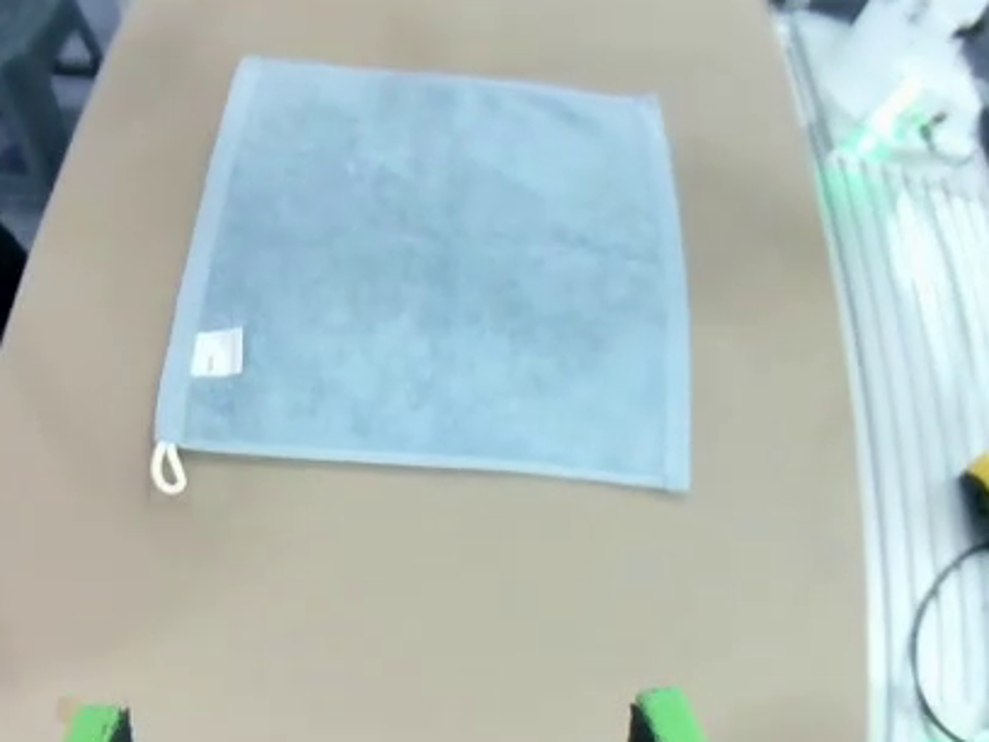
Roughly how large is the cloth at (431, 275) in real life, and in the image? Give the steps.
Physical span ≈ 35.3 cm
Endpoints: (185, 275), (682, 275)
Span in pixels = 682 - 185 = 497 px
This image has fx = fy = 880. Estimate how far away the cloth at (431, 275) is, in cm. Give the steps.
Depth = focal length · physical span / span in pixels = 880 · 35.3 / 497 = 62.5 cm
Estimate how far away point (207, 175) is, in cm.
61.5
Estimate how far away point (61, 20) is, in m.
1.340
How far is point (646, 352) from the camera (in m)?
0.579
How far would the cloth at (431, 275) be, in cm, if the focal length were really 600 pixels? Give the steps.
Depth = focal length · physical span / span in pixels = 600 · 35.3 / 497 = 42.6 cm
